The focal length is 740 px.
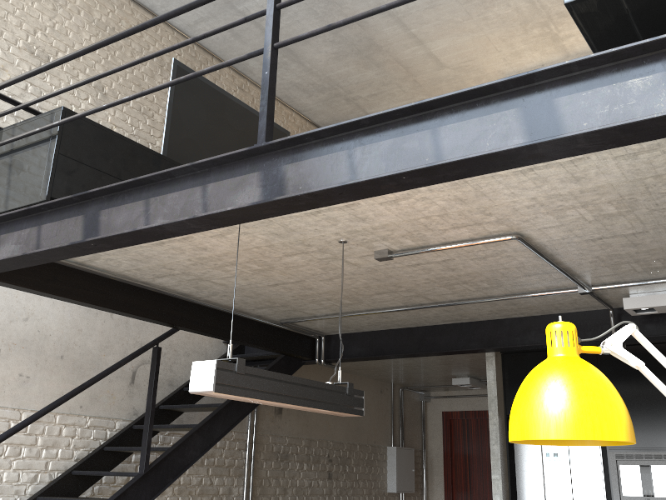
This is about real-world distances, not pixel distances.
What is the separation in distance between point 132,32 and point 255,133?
2067mm

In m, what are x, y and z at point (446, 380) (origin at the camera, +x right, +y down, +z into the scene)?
(1.36, 1.55, 8.98)

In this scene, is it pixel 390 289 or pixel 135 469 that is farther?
pixel 135 469

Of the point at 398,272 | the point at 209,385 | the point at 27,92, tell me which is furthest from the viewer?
the point at 27,92

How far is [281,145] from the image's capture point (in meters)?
2.71

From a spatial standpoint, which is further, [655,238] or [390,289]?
[390,289]

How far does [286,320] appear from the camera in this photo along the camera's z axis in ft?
18.7

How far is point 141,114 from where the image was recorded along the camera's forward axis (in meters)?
6.37

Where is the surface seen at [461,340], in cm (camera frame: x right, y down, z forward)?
(97, 68, 564)

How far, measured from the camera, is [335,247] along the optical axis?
3.89 meters

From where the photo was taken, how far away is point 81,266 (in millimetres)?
4296

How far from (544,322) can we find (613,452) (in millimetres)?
1416

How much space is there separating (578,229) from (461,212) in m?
0.62

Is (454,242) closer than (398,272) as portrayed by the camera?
Yes

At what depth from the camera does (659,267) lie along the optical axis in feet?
13.5

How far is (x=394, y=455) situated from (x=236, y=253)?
5687 millimetres

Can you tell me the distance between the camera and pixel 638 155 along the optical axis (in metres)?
2.69

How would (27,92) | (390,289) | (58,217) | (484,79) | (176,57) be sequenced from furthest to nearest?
1. (484,79)
2. (176,57)
3. (27,92)
4. (390,289)
5. (58,217)

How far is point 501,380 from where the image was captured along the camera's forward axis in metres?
6.57

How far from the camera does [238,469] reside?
6.85 metres

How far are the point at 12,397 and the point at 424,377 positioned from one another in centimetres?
493

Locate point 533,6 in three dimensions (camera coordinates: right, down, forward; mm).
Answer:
(1781, -2162, 6406)

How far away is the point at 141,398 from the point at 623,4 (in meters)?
4.86
